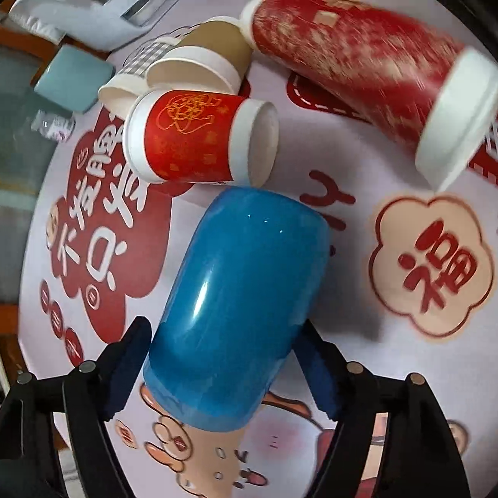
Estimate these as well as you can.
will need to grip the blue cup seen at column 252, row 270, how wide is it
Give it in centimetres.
Approximately 6.0 centimetres.
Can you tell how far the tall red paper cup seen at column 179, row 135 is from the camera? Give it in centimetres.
Looks like 11.3 centimetres.
